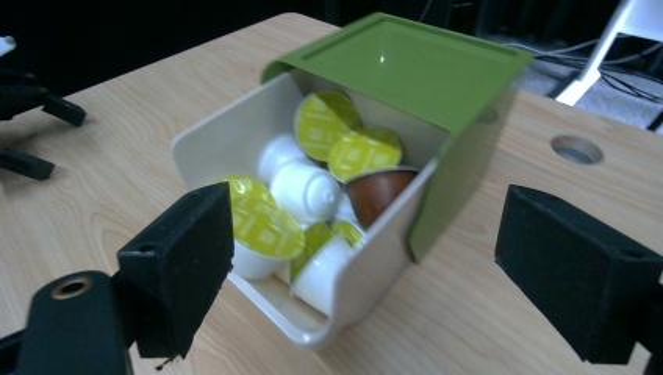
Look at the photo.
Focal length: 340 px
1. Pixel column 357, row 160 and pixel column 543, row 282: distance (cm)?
17.5 cm
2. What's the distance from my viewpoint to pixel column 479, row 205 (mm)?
310 mm
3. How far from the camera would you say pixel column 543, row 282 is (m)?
0.076 m
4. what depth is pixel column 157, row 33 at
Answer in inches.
37.2 in
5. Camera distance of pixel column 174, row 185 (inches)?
13.3 in
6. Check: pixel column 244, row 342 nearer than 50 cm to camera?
yep
